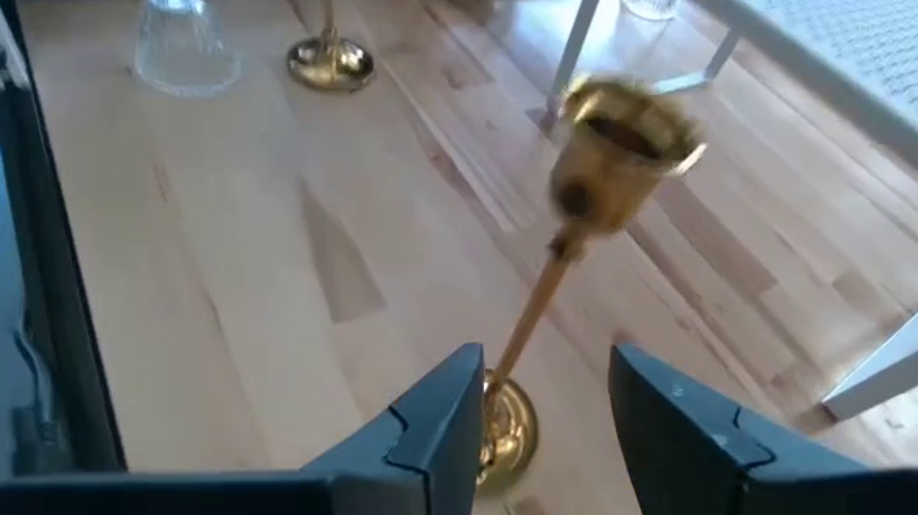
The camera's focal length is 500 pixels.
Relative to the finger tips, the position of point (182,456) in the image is lower.
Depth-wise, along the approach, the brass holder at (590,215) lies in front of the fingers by 0.02 meters.
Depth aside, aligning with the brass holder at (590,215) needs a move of 0.01 meters right and 0.03 meters up.
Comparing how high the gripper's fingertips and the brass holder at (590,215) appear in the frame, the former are lower.
